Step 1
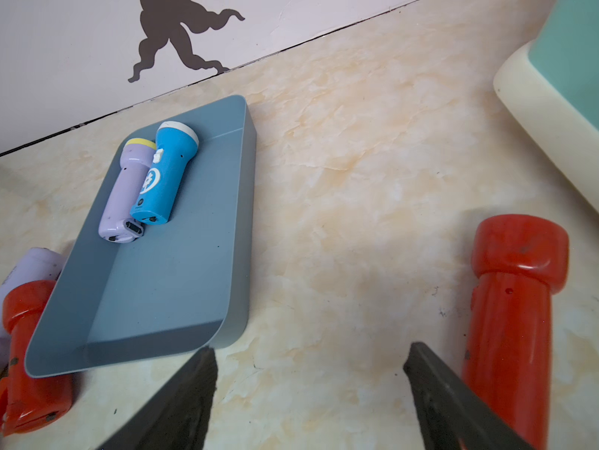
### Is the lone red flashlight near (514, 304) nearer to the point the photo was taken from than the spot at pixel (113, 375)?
yes

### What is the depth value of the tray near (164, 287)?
The z-distance from the camera to the tray near (164, 287) is 26.0 centimeters.

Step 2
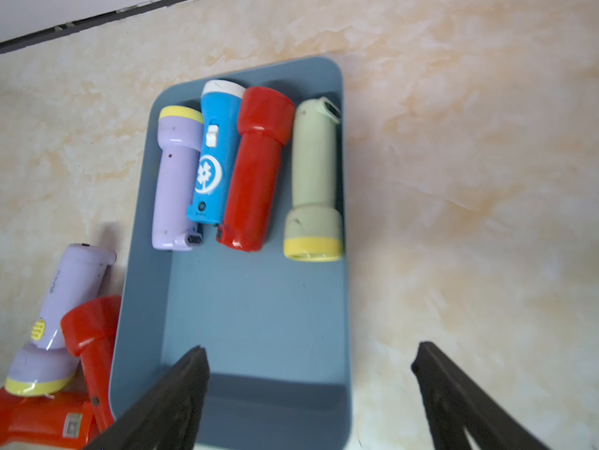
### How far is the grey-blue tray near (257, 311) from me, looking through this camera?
The range from the camera to the grey-blue tray near (257, 311) is 22.0 centimeters.

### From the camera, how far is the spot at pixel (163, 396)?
Along the camera's viewing axis, the spot at pixel (163, 396) is 8.0 centimeters out.

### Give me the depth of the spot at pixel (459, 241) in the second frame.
From where the picture was taken, the spot at pixel (459, 241) in the second frame is about 18.3 centimeters away.

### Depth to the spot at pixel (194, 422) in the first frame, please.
The image puts the spot at pixel (194, 422) in the first frame at a depth of 8.2 centimeters.

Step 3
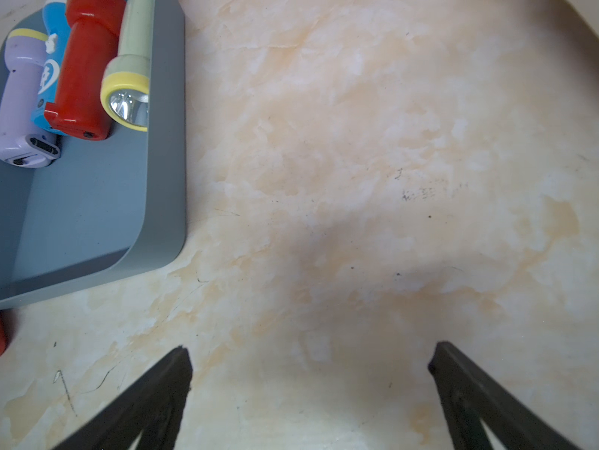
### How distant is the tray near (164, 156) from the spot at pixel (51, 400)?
Between the spot at pixel (51, 400) and the tray near (164, 156), the distance is 17.9 centimeters.

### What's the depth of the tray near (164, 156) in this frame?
The tray near (164, 156) has a depth from the camera of 17.7 centimeters.

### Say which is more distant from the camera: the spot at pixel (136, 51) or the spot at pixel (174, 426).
Between the spot at pixel (174, 426) and the spot at pixel (136, 51), the one that lies farther from the camera is the spot at pixel (136, 51).

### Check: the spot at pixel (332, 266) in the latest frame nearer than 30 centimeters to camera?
yes

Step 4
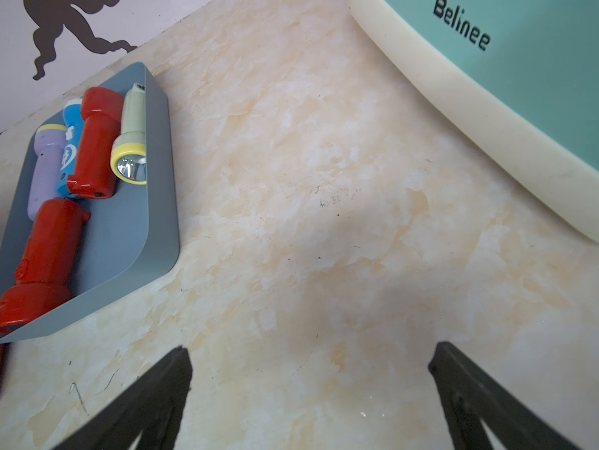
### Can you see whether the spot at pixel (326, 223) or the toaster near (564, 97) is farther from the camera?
Of the spot at pixel (326, 223) and the toaster near (564, 97), the one farther from the camera is the spot at pixel (326, 223).

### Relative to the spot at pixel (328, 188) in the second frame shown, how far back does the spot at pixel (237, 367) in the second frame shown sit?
Subtracting the depth of the spot at pixel (328, 188) in the second frame shown from that of the spot at pixel (237, 367) in the second frame shown gives 3.4 centimeters.

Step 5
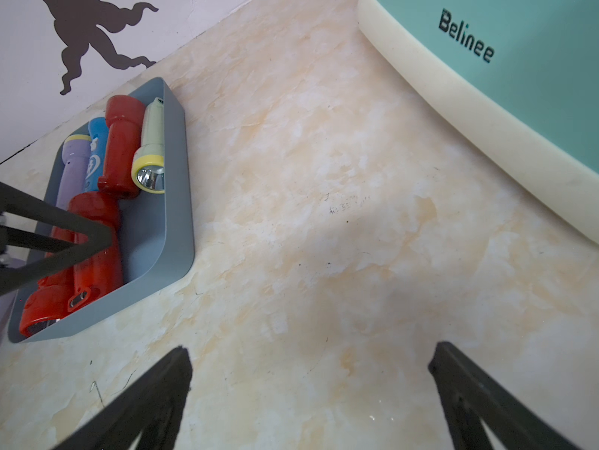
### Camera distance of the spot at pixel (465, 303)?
Seen from the camera, the spot at pixel (465, 303) lies at a depth of 15.5 centimeters.

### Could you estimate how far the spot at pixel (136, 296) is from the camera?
The depth at the spot at pixel (136, 296) is 24.2 centimeters.

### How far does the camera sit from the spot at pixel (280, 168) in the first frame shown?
Seen from the camera, the spot at pixel (280, 168) in the first frame shown lies at a depth of 28.8 centimeters.

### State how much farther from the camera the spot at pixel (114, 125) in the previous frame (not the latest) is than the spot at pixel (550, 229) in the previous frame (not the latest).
With the spot at pixel (550, 229) in the previous frame (not the latest) set to zero depth, the spot at pixel (114, 125) in the previous frame (not the latest) sits at 16.7 centimeters.

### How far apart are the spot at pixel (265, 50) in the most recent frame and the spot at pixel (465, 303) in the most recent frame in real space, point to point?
The spot at pixel (465, 303) in the most recent frame lies at a distance from the spot at pixel (265, 50) in the most recent frame of about 36.4 centimeters.

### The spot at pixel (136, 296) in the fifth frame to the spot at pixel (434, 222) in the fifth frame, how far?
Measured in 3D, the distance from the spot at pixel (136, 296) in the fifth frame to the spot at pixel (434, 222) in the fifth frame is 26.4 centimeters.

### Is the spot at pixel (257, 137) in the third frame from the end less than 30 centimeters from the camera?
yes

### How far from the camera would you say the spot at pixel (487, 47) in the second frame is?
The depth of the spot at pixel (487, 47) in the second frame is 19.9 centimeters.

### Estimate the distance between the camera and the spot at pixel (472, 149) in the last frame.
The estimated depth of the spot at pixel (472, 149) in the last frame from the camera is 18.7 centimeters.

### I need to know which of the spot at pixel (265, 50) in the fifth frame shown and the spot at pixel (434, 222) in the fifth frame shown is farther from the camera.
Of the spot at pixel (265, 50) in the fifth frame shown and the spot at pixel (434, 222) in the fifth frame shown, the one with the larger depth is the spot at pixel (265, 50) in the fifth frame shown.

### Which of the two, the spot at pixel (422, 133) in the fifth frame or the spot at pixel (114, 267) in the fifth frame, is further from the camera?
Of the two, the spot at pixel (422, 133) in the fifth frame and the spot at pixel (114, 267) in the fifth frame, the farther is the spot at pixel (114, 267) in the fifth frame.

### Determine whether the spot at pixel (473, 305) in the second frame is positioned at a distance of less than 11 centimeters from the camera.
no

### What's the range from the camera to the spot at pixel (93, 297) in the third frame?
The estimated depth of the spot at pixel (93, 297) in the third frame from the camera is 20.2 centimeters.

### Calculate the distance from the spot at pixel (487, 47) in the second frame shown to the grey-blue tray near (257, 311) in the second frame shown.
Measured in 3D, the distance from the spot at pixel (487, 47) in the second frame shown to the grey-blue tray near (257, 311) in the second frame shown is 28.5 centimeters.

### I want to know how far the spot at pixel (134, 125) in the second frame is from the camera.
In camera coordinates, the spot at pixel (134, 125) in the second frame has a depth of 31.3 centimeters.

